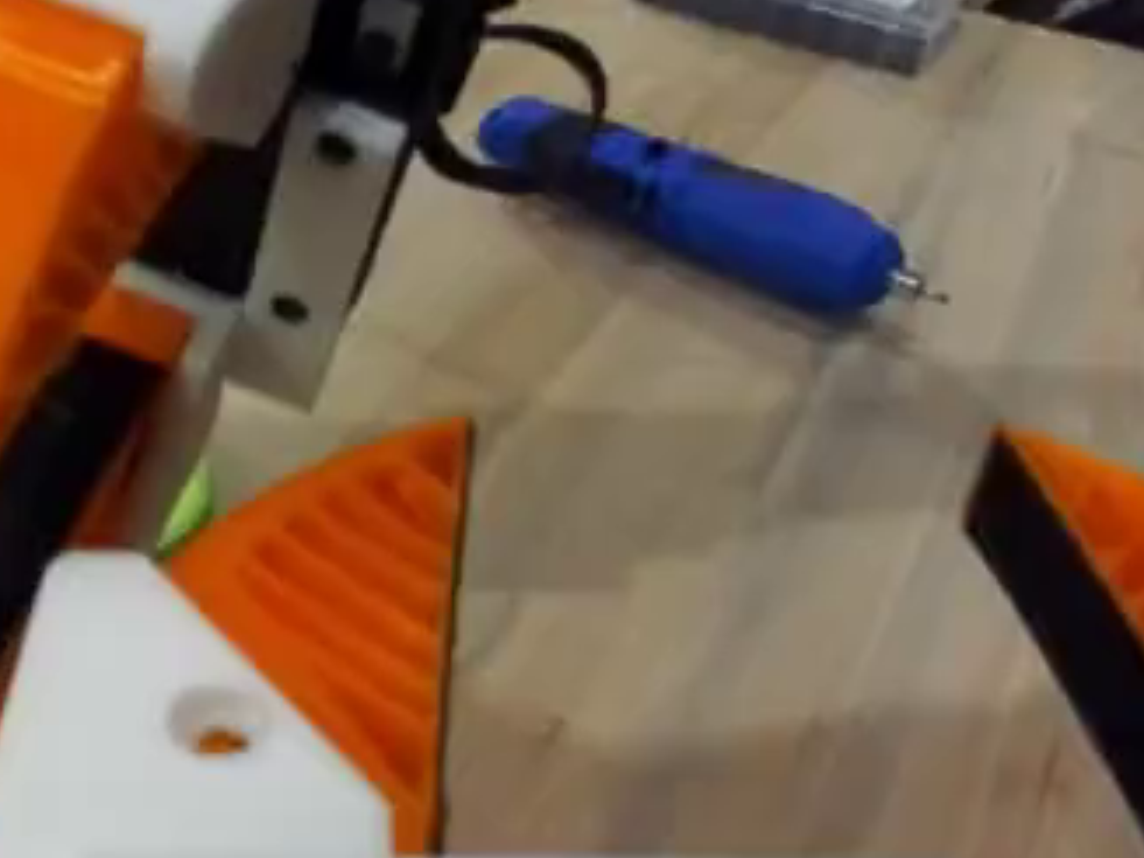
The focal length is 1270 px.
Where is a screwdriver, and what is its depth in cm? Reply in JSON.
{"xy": [757, 225], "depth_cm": 53.6}
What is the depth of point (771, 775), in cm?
35.3
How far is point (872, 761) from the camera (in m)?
0.360
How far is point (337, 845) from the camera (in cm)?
9.5
